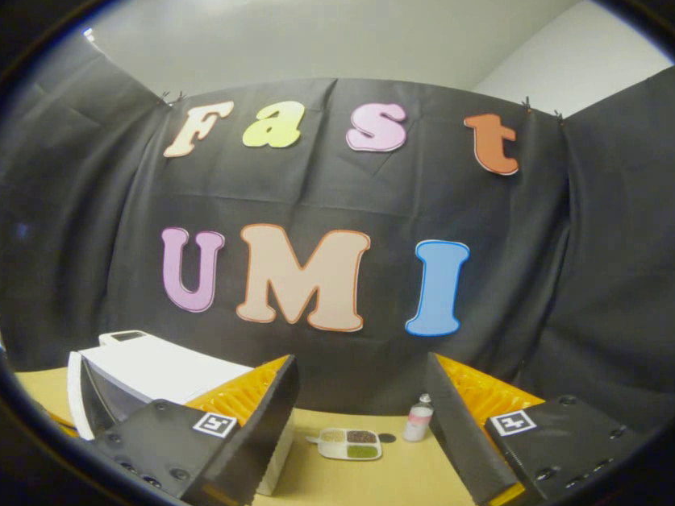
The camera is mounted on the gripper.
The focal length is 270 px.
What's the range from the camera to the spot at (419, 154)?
28.0 in
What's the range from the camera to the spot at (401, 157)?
28.2 in
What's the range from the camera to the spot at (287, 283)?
28.3 in
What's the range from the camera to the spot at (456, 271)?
27.1 in
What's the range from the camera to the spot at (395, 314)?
27.5 in
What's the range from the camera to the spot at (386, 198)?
28.1 in
